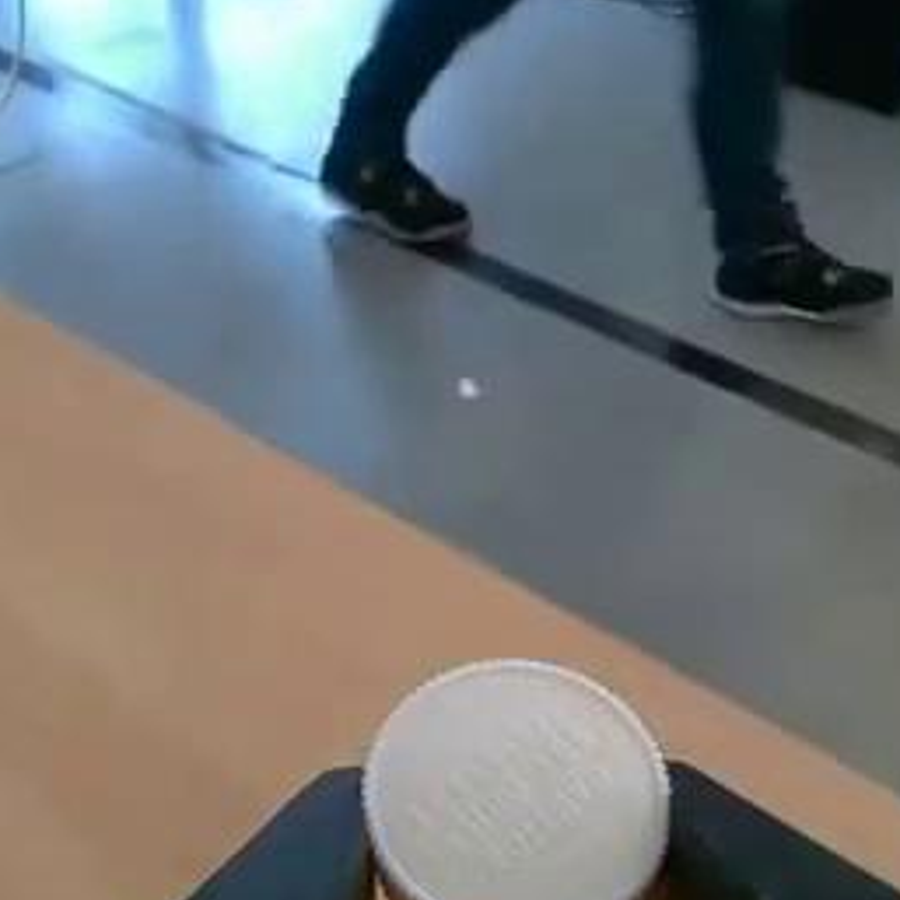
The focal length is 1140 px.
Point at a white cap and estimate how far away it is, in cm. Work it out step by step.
Pixel: (516, 810)
Opposite edges: (365, 815), (667, 815)
Apparent size = 667 - 365 = 302 px
True size ≈ 2.5 cm
Depth = focal length × true size / apparent size = 1140 × 2.5 / 302 = 9.4 cm
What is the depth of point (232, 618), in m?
0.20
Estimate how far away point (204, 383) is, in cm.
169.6
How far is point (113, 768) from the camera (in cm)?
18.0
